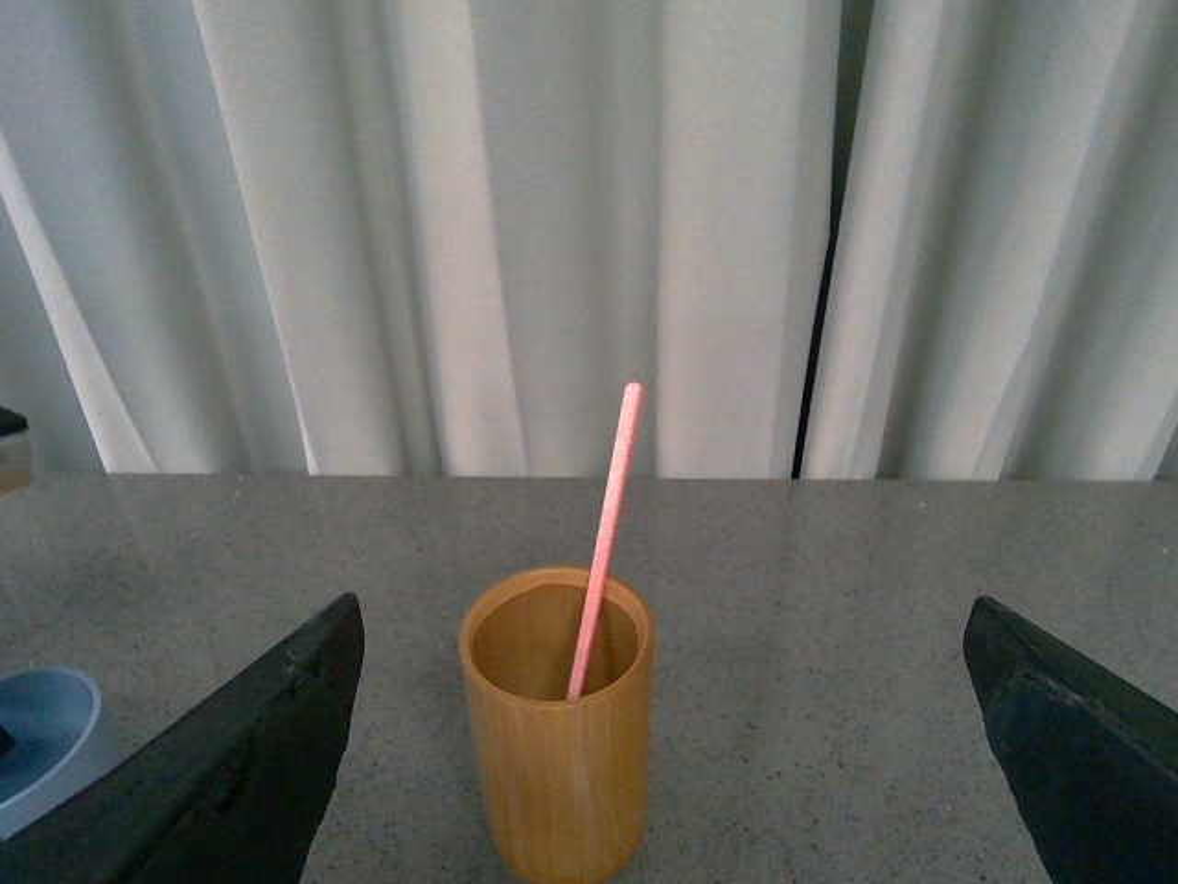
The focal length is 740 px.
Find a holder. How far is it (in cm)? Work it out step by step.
Position in the image: (554, 737)
Edge pixels: (472, 725), (648, 725)
Size in the image = 648 - 472 = 176 px
Physical size ~ 7.3 cm
Depth = focal length * physical size / size in the image = 740 * 7.3 / 176 = 30.7 cm
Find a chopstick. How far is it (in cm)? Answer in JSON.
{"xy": [608, 535], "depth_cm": 32.3}
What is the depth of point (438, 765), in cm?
39.6
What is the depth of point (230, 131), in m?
0.502
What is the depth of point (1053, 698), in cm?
8.1
